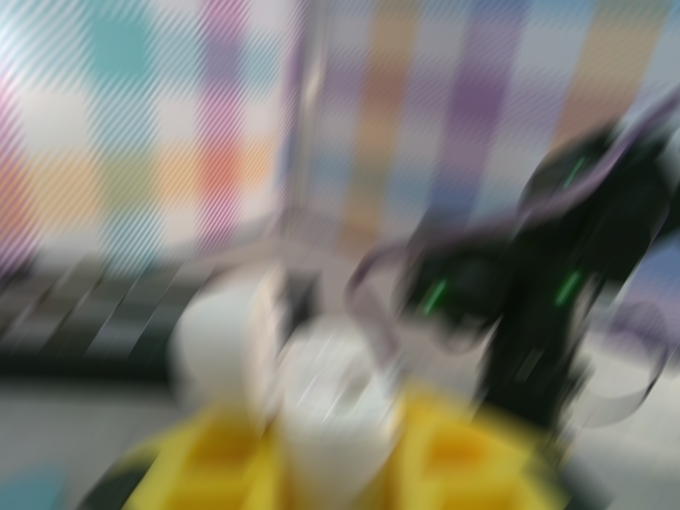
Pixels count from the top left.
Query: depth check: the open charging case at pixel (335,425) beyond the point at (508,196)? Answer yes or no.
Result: no
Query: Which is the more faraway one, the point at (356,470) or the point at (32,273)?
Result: point at (32,273)
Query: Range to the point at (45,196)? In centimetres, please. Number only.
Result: 50.9
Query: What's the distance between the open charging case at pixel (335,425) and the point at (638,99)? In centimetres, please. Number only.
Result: 72.4
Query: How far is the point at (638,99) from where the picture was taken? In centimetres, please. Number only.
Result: 58.7
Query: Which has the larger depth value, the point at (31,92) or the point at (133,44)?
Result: point at (133,44)
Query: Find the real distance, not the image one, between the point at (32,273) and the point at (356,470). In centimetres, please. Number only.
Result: 55.7
